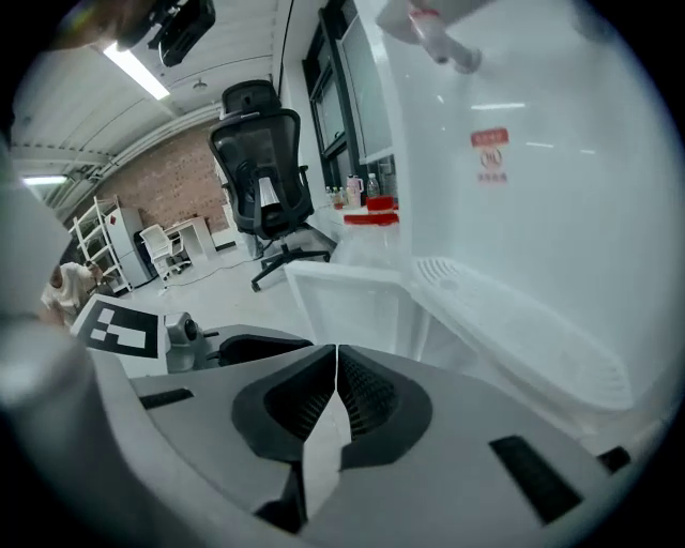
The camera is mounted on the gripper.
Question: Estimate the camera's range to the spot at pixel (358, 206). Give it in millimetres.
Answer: Approximately 1282 mm.

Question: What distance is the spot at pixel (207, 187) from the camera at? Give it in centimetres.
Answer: It's 224.4 cm away.

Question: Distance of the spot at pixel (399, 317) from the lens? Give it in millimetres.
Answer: About 280 mm from the camera.

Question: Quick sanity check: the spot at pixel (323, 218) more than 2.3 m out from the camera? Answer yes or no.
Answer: No

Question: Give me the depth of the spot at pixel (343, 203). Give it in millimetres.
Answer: 1451 mm, roughly.

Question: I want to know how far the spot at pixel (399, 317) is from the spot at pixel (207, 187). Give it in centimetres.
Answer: I get 360.6 cm.

